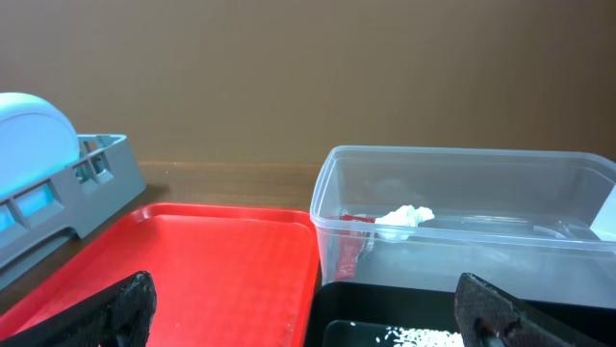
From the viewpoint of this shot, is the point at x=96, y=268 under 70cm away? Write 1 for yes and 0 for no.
1
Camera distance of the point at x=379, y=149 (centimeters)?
Approximately 41.0cm.
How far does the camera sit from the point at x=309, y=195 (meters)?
Its depth is about 0.523m.
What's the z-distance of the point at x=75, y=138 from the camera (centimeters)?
It's about 43.0cm away.
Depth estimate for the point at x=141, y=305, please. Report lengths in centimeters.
Maybe 8.6cm.
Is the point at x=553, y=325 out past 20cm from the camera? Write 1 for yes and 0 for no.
0
